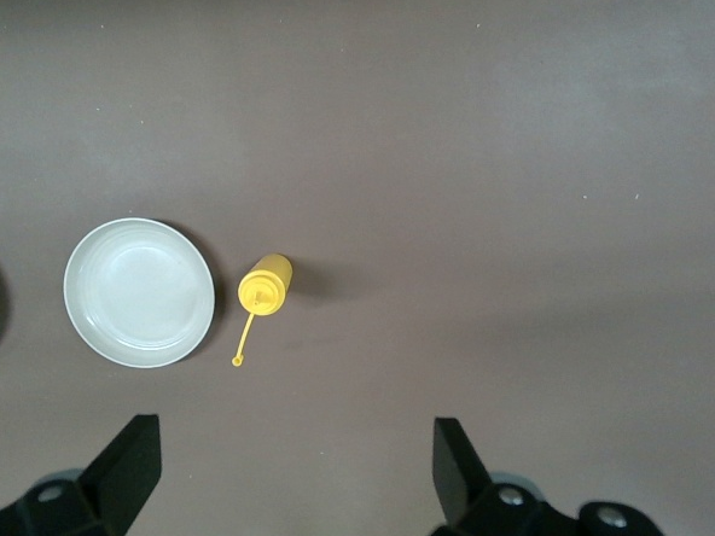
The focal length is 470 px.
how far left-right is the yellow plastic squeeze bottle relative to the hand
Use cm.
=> left: 5.5 cm
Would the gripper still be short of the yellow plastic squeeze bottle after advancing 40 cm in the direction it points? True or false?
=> false
